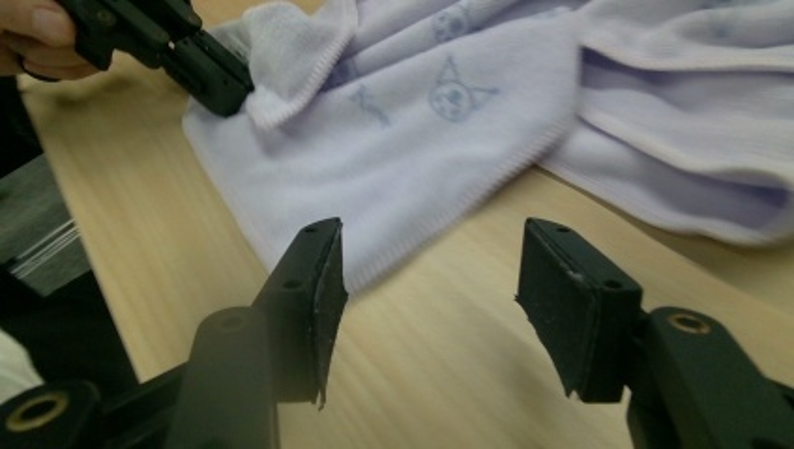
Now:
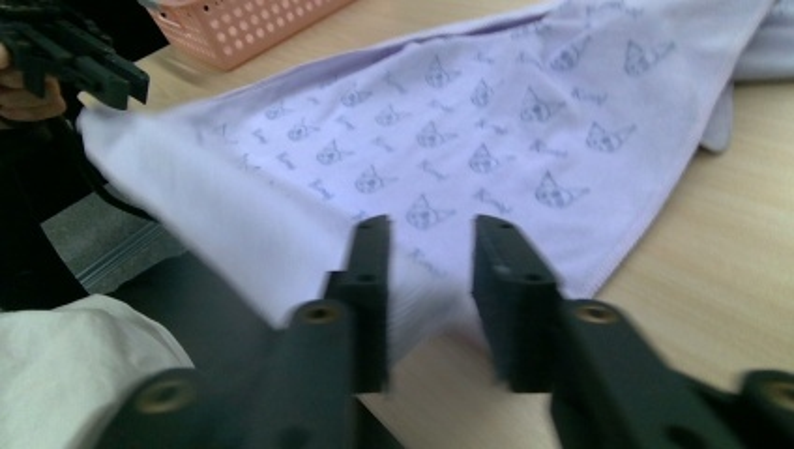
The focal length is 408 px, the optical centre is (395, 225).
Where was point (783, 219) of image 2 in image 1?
out of view
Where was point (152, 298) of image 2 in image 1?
[68, 335]
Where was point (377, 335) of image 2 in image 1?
on the gripper
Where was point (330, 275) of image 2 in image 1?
on the gripper
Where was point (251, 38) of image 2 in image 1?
out of view
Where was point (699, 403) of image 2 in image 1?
on the gripper
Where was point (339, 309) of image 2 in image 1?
on the gripper
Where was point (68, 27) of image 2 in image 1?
out of view
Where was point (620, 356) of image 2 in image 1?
on the gripper
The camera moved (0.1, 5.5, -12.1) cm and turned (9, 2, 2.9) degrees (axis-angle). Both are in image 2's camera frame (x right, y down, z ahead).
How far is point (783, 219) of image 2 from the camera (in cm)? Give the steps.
Match in image 1: out of view, so can't triangulate
Estimated depth ≈ 20.6 cm
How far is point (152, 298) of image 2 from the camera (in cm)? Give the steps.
Match in image 1: (68, 335)
Lens distortion: small
With the camera's turn undone = (68, 335) rotated by (-9, -2, -2.9) degrees = (31, 431)
Disparity in y = 431 - 298 = 133 px
Pixels from centre = 431 - 225 = 206 px
Depth = (focal length × move down - pixels from centre × move ahead) / disparity = (408 × 5.5 - 206 × (-12.1)) / 133 = (2244 - (-2492.6)) / 133 = 4736.6 / 133 = 35.6 cm
